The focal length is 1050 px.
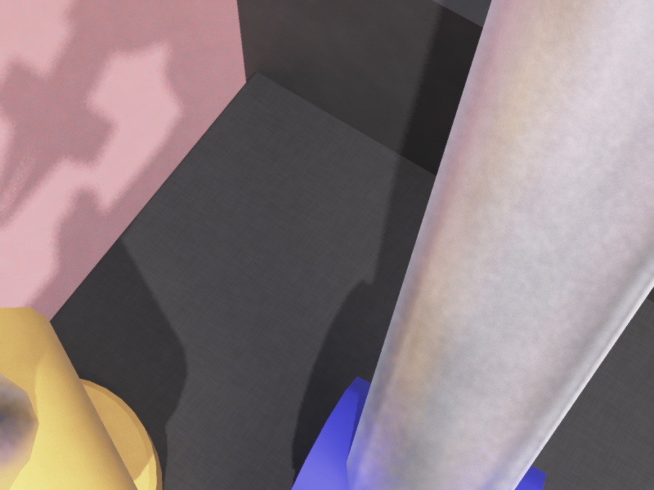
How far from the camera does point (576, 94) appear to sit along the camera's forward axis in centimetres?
25.8

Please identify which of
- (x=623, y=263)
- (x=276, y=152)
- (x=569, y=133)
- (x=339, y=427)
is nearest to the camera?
(x=569, y=133)

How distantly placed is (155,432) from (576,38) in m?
0.511

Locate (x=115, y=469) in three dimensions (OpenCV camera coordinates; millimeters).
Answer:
(-110, 117, 543)

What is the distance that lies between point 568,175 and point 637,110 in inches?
1.24

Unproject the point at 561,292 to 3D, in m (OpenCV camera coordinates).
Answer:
(0.072, 0.015, 0.320)

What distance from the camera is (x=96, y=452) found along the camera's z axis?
0.538m

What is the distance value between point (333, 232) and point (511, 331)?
419 millimetres

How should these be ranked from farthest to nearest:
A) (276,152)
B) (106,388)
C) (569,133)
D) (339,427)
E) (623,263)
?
(276,152)
(106,388)
(339,427)
(623,263)
(569,133)

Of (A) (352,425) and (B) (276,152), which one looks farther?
(B) (276,152)

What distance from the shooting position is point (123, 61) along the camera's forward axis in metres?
1.921

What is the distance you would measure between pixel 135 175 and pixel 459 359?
1.513 metres

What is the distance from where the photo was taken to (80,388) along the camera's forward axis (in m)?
0.573

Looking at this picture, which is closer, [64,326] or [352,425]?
[352,425]

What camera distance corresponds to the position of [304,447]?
0.692 m

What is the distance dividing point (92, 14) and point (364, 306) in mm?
1399

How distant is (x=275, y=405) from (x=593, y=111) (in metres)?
0.477

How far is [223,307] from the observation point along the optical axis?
2.399 feet

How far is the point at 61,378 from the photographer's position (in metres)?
0.556

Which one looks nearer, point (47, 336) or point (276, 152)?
point (47, 336)

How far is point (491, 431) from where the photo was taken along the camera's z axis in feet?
1.321

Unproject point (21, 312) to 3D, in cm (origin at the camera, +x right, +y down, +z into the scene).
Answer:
(-16.6, 3.7, 56.7)

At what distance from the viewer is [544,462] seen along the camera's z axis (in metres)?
0.689
